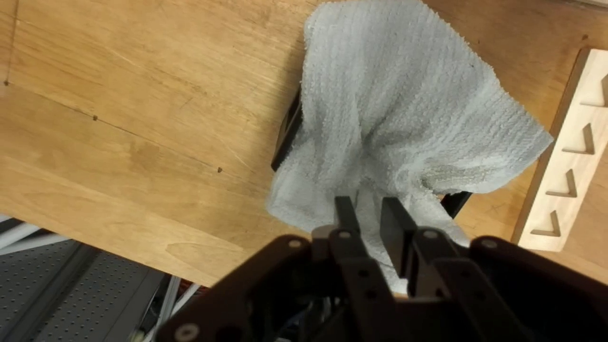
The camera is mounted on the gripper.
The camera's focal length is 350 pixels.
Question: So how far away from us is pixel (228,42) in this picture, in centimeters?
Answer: 33.1

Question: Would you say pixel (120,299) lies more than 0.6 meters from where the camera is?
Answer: yes

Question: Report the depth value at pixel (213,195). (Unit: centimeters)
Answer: 38.4

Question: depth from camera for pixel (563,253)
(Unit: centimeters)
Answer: 41.4

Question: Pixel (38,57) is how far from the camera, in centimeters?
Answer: 33.4

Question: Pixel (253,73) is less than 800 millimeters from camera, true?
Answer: yes

